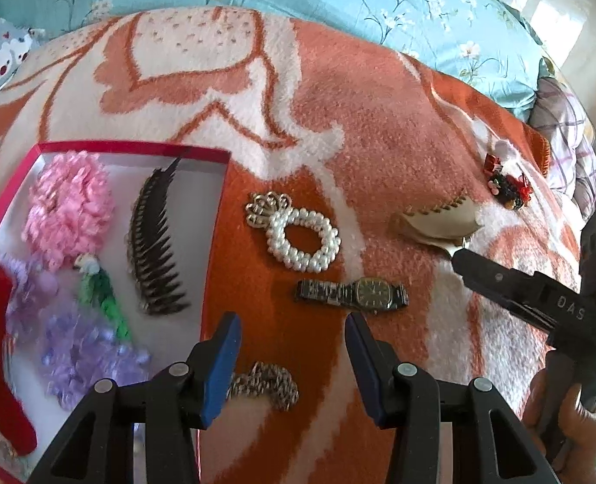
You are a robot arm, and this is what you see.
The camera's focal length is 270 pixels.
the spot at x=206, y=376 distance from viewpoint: 7.2 centimetres.
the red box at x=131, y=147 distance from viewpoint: 18.5 centimetres.
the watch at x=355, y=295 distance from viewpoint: 19.2 centimetres.
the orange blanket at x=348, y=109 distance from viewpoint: 31.5 centimetres.
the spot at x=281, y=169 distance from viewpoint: 26.3 centimetres.
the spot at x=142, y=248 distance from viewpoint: 15.3 centimetres.
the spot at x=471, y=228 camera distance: 21.7 centimetres.
